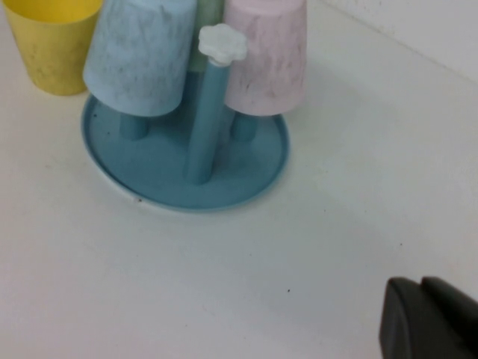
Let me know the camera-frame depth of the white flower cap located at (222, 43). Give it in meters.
Its depth is about 0.28 m.

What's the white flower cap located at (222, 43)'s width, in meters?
Something like 0.03 m.

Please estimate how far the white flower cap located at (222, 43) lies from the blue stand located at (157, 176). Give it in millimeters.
About 141 mm, straight-line.

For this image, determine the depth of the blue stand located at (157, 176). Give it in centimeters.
38 cm from the camera.

